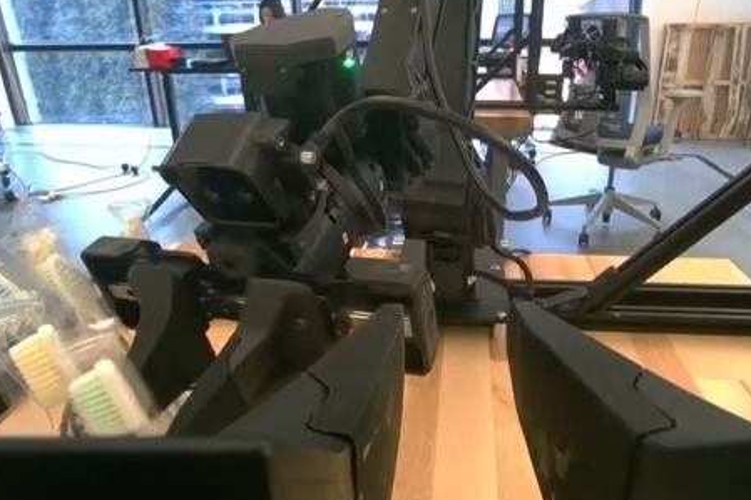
* **forward end effector travel left to the toothbrush at x=109, y=408:** 52mm
* **TCP vertical move in camera frame for the toothbrush at x=109, y=408:** down
* **the toothbrush at x=109, y=408 offset left or right of the gripper:** left by 112mm
